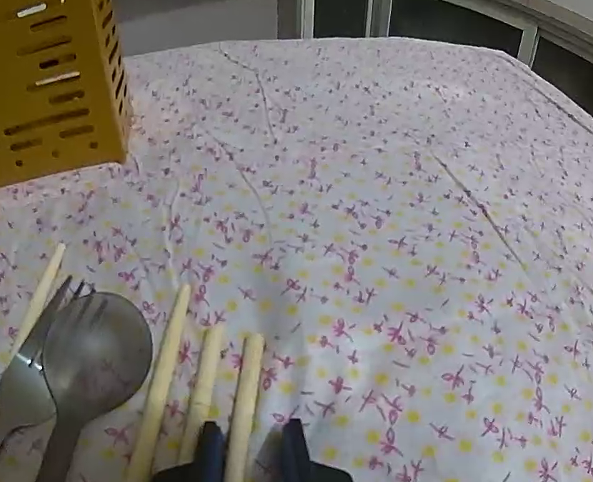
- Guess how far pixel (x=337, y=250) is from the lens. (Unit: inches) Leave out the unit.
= 6.8
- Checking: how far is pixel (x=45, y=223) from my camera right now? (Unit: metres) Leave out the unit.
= 0.183
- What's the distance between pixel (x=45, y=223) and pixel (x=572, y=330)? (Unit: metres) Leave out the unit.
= 0.234
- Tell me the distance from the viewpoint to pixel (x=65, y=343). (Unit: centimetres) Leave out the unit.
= 12.1
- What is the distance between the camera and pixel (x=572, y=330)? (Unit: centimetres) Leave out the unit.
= 14.8
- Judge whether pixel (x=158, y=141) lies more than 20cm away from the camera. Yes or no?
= Yes
